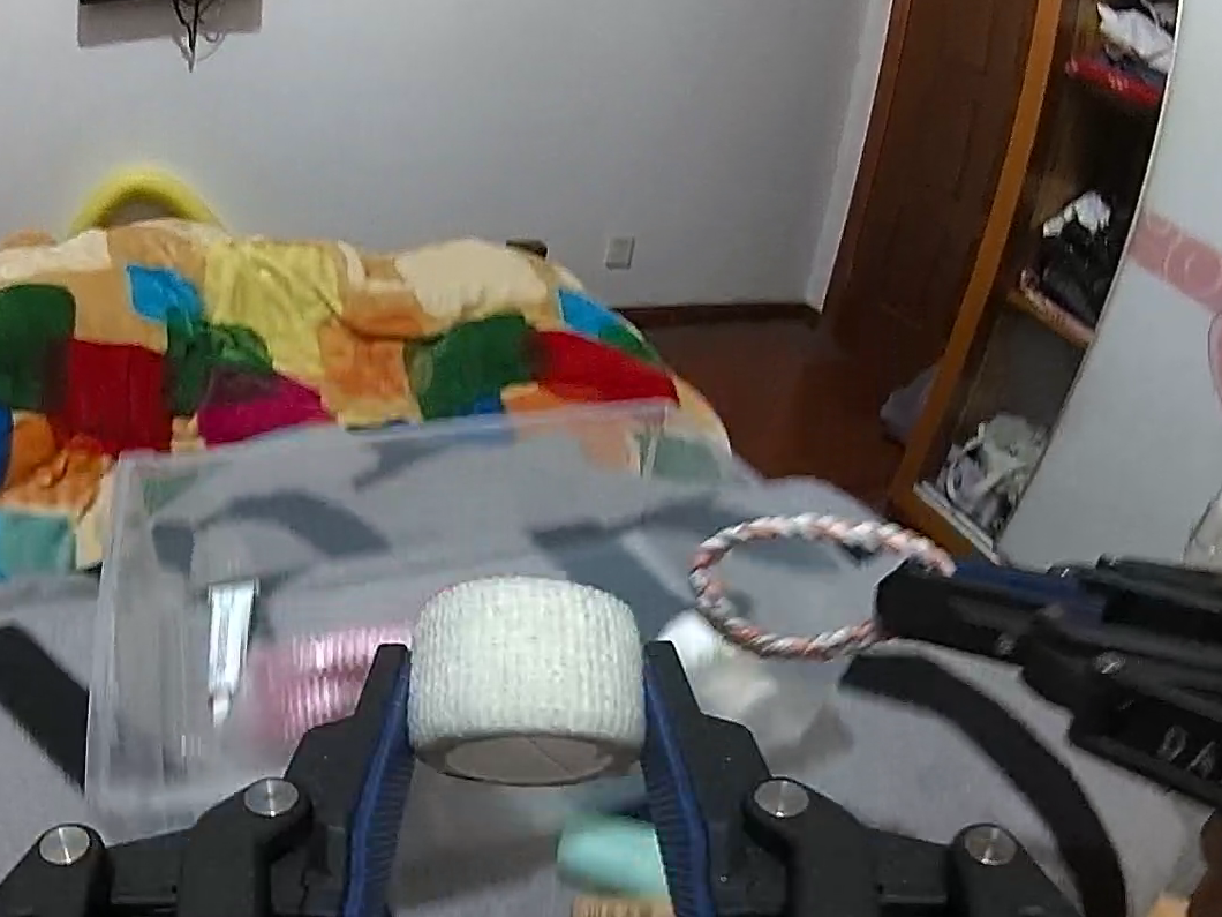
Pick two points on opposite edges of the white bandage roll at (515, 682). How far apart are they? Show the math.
Real size ≈ 3.6 cm
Edges: (409, 682), (642, 682)
Size in the image = 642 - 409 = 233 px
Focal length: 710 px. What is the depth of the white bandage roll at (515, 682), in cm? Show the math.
Depth = focal length * real size / size in the image = 710 * 3.6 / 233 = 11.0 cm
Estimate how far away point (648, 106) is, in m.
1.77
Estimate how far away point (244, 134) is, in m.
1.39
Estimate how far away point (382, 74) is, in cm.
143.7
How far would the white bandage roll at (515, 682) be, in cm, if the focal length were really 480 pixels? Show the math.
Depth = focal length * real size / size in the image = 480 * 3.6 / 233 = 7.4 cm
